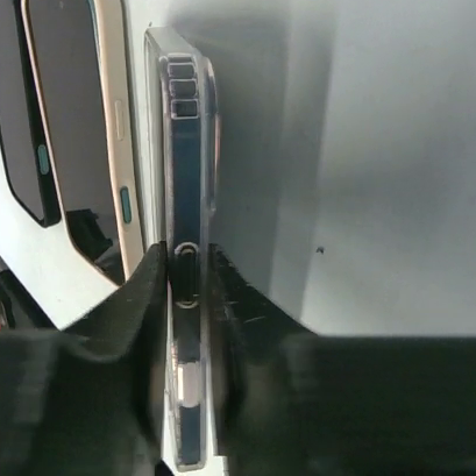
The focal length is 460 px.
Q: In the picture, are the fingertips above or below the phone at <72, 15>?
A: Below.
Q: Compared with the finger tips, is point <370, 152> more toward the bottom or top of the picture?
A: Top.
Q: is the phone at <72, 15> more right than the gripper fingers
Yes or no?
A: No.
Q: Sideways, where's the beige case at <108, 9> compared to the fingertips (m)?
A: 0.032 left
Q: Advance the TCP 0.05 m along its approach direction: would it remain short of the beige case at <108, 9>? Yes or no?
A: Yes.
